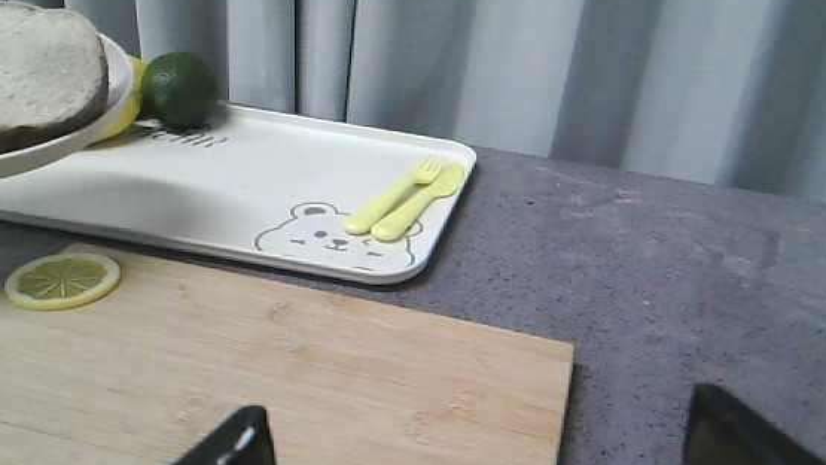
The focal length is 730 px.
Query: Which side of centre would the lemon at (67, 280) appear on in a copy of this photo wrongly mirrored left-to-right once, left or right?
Result: right
Query: If someone blew on the round white plate at (21, 161) from the side facing the middle of the photo, which way would it drift in the image, right or left?
Result: left
